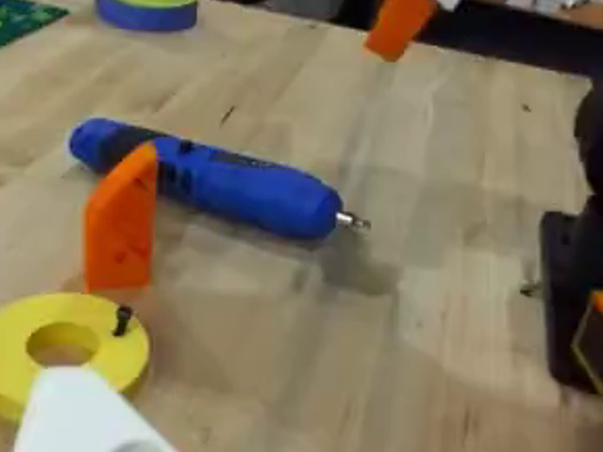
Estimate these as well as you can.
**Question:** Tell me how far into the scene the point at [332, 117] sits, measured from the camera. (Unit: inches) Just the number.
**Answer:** 28.6

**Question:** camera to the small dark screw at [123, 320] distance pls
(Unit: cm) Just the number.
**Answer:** 38.7

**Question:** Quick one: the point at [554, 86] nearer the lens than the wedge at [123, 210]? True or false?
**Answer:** false

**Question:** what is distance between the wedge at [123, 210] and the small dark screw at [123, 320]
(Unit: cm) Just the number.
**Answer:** 6.8

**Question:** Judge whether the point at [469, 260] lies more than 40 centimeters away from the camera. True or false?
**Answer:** true

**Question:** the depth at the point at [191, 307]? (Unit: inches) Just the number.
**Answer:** 17.5

